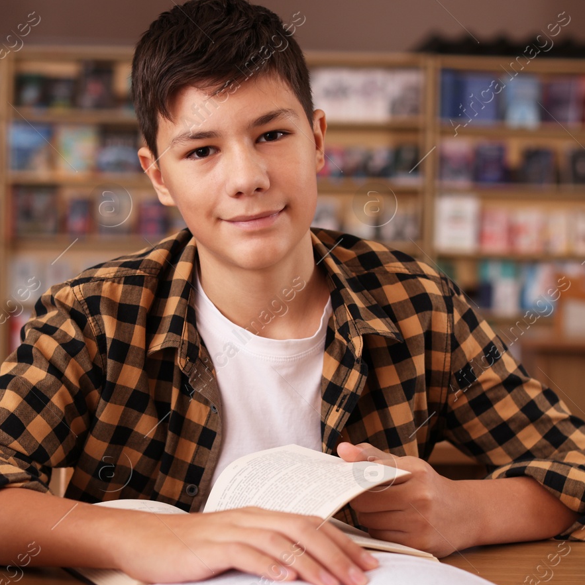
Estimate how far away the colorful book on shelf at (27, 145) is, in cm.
548.4
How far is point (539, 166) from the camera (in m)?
5.547
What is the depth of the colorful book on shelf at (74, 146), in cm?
548.4
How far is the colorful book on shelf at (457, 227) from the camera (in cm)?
549.2
